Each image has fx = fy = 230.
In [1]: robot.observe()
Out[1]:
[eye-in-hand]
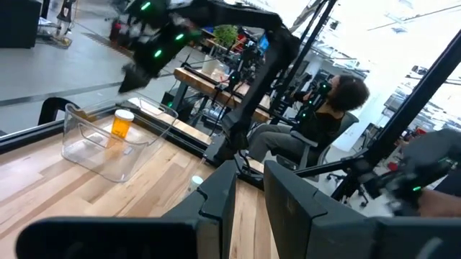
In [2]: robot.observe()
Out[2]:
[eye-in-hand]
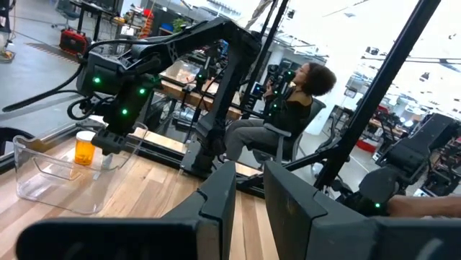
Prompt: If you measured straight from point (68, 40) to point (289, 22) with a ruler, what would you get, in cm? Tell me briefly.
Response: It's about 433 centimeters.

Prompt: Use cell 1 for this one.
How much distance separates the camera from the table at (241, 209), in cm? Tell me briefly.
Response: Roughly 59 centimeters from the viewpoint.

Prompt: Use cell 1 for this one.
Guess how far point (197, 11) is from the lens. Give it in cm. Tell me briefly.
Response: It's 47 centimeters away.

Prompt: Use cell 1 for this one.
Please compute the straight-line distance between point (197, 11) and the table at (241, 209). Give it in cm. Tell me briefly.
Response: Roughly 47 centimeters.

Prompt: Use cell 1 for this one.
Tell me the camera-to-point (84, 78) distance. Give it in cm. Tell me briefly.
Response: Around 287 centimeters.

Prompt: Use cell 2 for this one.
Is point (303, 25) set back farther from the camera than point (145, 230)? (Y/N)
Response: Y.

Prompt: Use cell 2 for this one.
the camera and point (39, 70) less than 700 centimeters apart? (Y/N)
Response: Y.

